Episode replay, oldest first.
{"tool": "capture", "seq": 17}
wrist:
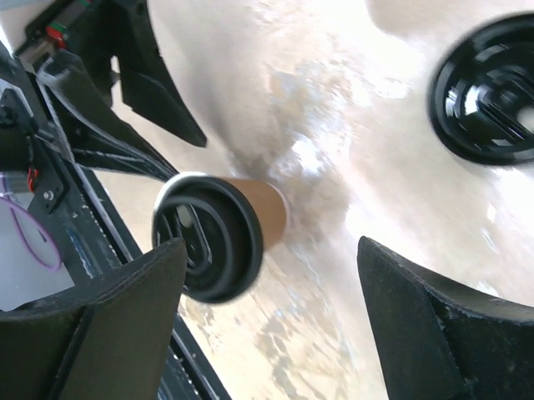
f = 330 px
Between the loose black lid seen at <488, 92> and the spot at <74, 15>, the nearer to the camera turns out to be the spot at <74, 15>.
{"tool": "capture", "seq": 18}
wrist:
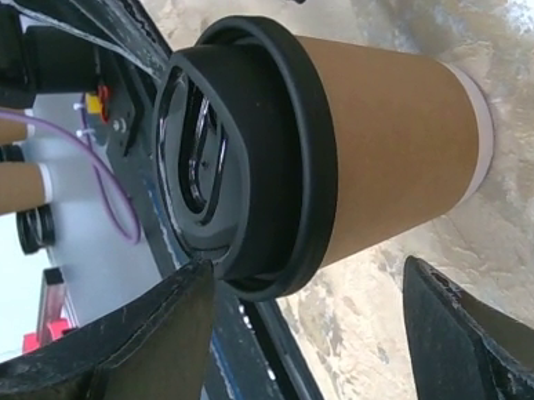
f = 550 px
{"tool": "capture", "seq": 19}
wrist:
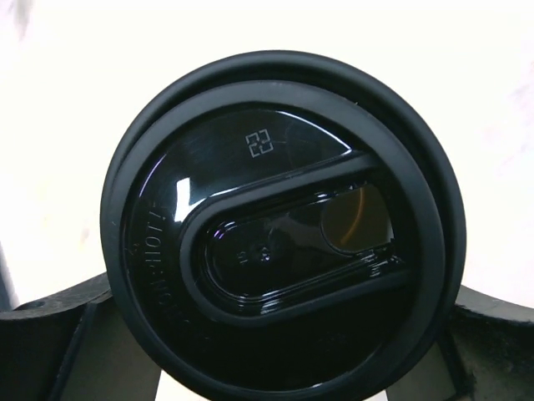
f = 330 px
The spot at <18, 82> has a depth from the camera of 7.7 inches.
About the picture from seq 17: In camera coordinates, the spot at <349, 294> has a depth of 11.2 inches.
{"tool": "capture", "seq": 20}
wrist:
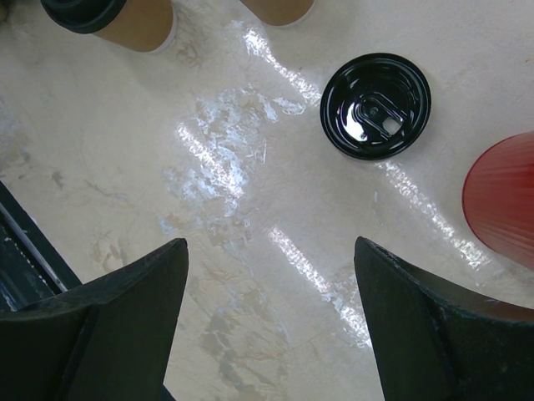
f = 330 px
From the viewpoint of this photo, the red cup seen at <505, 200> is 7.7 inches away.
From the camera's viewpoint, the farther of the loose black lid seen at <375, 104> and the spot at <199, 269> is the spot at <199, 269>.
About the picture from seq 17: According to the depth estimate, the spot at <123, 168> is 9.7 inches from the camera.
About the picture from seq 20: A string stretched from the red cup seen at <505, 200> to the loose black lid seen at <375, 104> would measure 5.3 inches.
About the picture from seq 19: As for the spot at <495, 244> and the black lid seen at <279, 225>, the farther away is the spot at <495, 244>.
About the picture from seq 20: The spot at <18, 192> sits 16.7 inches from the camera.
